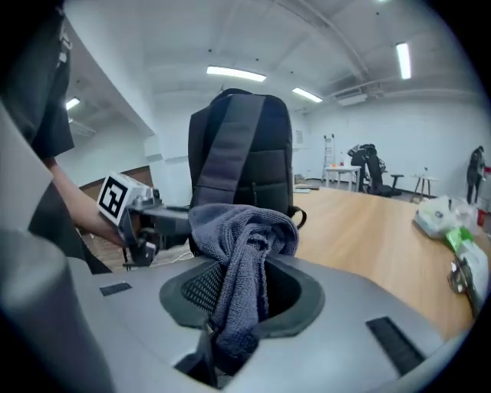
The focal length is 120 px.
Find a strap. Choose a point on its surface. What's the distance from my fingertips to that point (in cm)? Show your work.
Where the fingertips would meet: at (235, 249), depth: about 10.7 cm
Strap: at (219, 178), depth: about 23.8 cm
Forward = object depth - fingertip depth = 23.8 - 10.7 = 13.1 cm
Right of the fingertips: about -4.3 cm
Down from the fingertips: about -8.7 cm
Distance = sqrt(forward^2 + right^2 + down^2) = sqrt(13.1^2 + (-4.3)^2 + (-8.7)^2) = 16.3 cm
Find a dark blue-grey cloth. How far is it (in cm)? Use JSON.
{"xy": [238, 235], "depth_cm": 9.2}
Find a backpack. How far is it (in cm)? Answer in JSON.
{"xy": [239, 142], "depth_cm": 23.9}
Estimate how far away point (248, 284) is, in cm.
7.2
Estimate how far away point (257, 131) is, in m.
0.253
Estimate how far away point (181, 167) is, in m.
2.940
